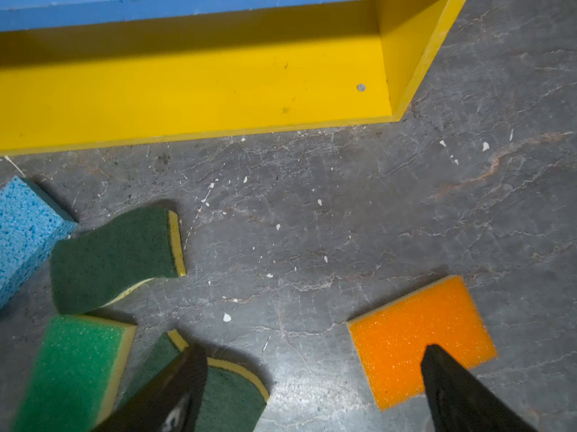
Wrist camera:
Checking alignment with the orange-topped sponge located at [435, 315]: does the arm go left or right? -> It's right for the orange-topped sponge located at [435, 315].
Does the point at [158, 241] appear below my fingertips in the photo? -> No.
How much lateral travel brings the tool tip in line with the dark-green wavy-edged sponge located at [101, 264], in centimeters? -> 20.4 centimeters left, approximately.
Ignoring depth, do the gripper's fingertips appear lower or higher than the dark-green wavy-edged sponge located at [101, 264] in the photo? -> In the photo, the gripper's fingertips appear lower than the dark-green wavy-edged sponge located at [101, 264].
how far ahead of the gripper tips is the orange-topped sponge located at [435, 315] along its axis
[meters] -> I'd say 0.097 meters.
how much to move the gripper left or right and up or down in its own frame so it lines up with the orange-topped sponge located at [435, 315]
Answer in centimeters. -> Move the gripper 10.5 centimeters right and 8.6 centimeters down.
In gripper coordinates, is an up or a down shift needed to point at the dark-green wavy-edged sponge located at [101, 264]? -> The gripper should go down.
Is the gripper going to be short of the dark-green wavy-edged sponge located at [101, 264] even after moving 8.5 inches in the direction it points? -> no
